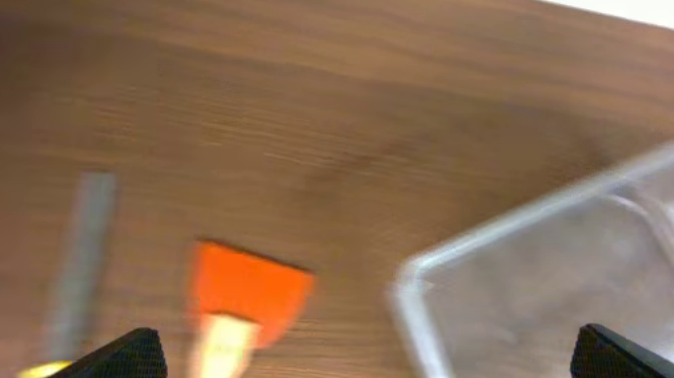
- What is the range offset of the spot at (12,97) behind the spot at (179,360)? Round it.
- 5 cm
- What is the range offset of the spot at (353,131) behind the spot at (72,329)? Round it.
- 8 cm
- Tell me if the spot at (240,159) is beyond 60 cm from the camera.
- No
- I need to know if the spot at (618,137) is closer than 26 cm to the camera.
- No
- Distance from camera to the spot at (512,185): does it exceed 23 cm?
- Yes
